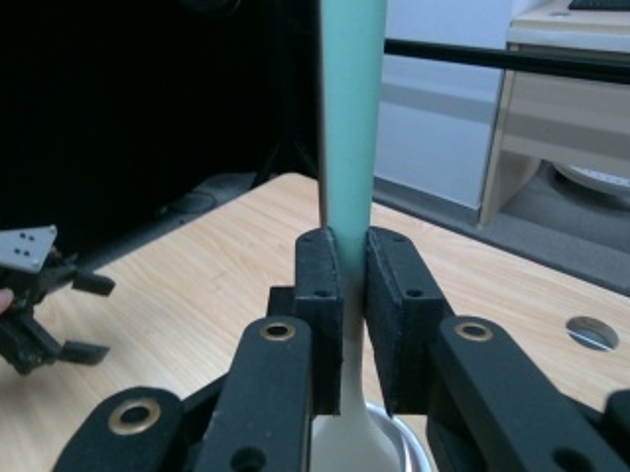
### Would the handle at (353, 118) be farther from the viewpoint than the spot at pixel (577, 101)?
no

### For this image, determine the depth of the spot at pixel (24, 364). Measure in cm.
Around 35.5 cm.

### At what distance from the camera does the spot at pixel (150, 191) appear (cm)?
173.1 cm or so.

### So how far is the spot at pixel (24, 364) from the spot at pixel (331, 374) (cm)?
Close to 37.8 cm.

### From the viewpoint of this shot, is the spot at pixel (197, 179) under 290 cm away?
yes

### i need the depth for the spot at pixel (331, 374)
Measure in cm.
8.1 cm, roughly.

